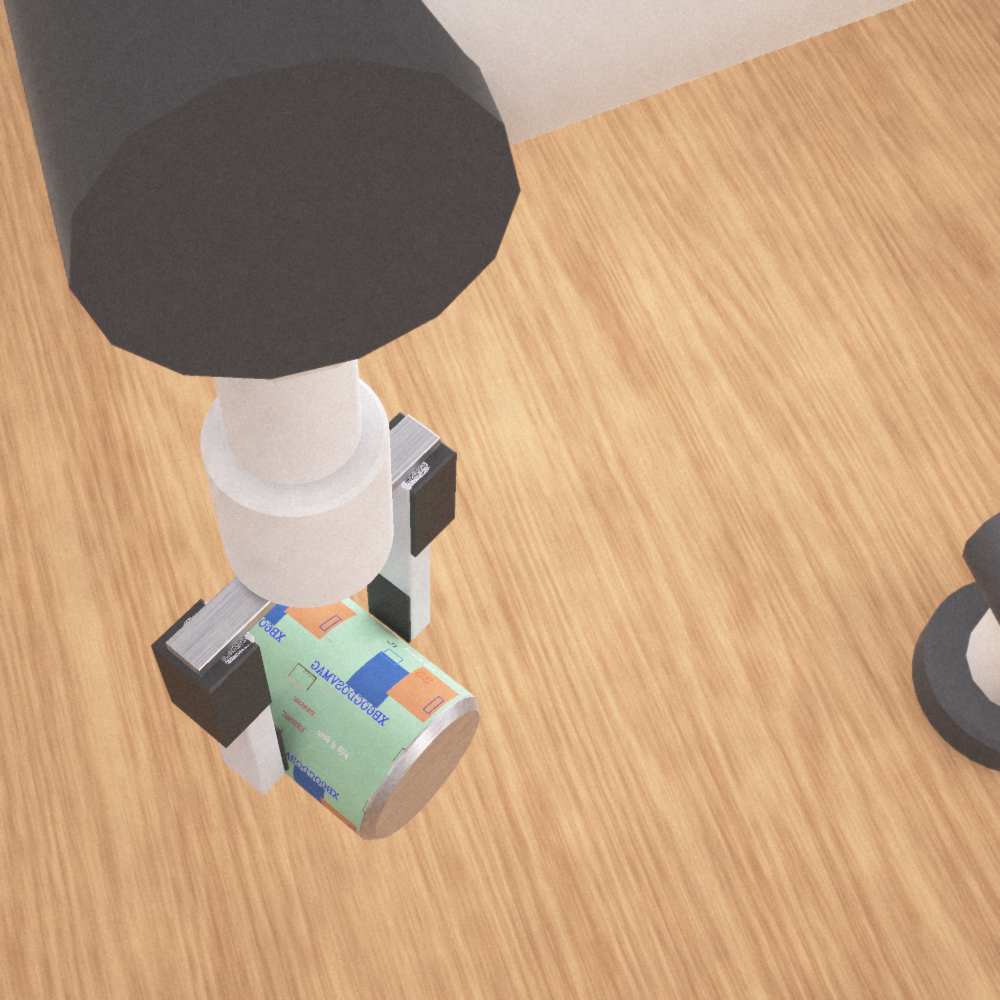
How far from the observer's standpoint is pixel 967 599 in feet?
3.132

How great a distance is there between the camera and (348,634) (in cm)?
60.9

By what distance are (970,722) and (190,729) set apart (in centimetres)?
48.4

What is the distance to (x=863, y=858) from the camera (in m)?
0.902

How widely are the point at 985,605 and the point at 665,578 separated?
0.676 ft

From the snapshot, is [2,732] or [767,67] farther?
[767,67]

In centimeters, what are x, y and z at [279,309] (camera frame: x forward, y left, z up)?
(32.5, 4.8, 4.2)

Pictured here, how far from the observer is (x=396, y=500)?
54.4cm

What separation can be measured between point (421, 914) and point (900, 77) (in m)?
0.799

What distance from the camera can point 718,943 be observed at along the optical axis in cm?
87.3

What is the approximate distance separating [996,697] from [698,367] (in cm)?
32.0

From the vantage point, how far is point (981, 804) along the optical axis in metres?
0.922

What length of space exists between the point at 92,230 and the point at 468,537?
0.723 metres

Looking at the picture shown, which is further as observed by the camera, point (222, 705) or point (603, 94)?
point (222, 705)

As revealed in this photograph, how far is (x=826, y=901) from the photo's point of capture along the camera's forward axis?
0.888 m

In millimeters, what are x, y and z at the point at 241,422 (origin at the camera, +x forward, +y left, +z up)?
(424, 74, 22)

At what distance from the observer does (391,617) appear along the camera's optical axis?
2.063 feet

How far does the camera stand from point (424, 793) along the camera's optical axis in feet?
2.059

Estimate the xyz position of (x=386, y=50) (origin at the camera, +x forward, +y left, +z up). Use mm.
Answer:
(277, 21, 84)

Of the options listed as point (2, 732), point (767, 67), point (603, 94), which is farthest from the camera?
point (767, 67)

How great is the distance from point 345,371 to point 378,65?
0.149m

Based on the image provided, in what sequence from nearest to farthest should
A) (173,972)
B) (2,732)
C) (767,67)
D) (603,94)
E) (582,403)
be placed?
(603,94) → (173,972) → (2,732) → (582,403) → (767,67)
